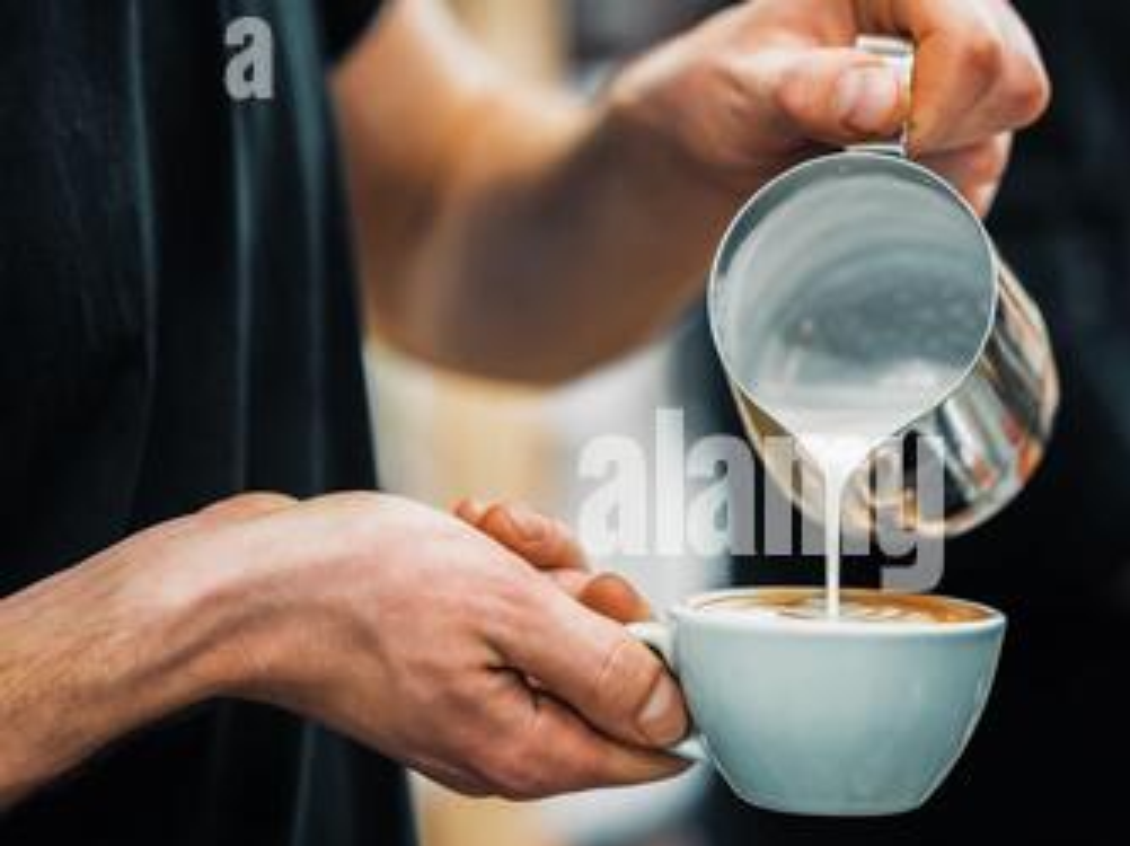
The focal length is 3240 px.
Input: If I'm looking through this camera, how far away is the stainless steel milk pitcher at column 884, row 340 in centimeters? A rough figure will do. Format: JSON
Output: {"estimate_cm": 99}
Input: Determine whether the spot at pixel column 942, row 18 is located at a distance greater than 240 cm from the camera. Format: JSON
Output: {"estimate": false}
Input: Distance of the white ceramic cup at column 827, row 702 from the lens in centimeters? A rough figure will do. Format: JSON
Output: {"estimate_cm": 91}
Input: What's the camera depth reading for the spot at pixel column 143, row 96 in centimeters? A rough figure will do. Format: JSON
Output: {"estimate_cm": 102}
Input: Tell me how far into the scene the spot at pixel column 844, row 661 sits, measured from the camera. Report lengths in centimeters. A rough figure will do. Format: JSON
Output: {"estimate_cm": 90}
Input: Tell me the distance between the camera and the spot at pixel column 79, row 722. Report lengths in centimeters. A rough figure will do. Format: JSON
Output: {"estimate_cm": 93}
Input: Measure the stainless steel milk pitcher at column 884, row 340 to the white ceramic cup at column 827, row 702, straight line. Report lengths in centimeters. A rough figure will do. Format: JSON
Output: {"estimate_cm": 14}
